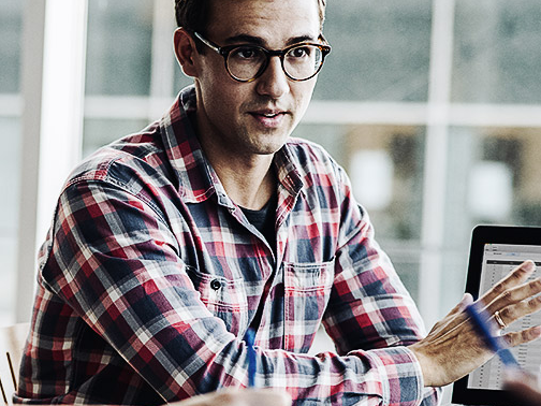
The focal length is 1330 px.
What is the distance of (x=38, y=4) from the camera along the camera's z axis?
11.2 ft

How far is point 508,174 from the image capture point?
13.3 feet

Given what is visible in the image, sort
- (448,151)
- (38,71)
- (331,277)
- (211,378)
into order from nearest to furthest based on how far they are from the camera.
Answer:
(211,378) → (331,277) → (38,71) → (448,151)

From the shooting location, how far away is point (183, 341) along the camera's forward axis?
195 centimetres

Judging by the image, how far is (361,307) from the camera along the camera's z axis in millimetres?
2428

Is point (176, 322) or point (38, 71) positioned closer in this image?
point (176, 322)

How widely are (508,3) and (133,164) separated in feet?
6.51

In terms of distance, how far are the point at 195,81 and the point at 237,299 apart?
437mm

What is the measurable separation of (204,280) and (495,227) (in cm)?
48

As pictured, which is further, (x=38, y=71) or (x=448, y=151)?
(x=448, y=151)

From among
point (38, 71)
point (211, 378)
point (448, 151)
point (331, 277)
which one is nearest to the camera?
point (211, 378)

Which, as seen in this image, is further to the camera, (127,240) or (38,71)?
(38,71)

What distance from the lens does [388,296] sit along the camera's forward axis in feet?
8.05

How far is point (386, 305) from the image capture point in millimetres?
2440

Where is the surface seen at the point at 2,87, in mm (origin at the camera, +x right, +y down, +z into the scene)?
(-877, -381, 4313)

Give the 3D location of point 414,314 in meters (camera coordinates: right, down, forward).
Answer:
(0.26, 0.20, 2.46)

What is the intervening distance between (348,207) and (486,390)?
1.51 feet

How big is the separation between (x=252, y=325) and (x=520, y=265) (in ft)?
1.45

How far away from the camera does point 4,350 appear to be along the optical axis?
2.42 m

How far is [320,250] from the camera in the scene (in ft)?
7.81

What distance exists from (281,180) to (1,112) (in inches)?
84.4

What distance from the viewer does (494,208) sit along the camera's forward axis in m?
4.10

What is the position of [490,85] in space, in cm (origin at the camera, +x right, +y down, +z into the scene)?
(62, -34, 397)
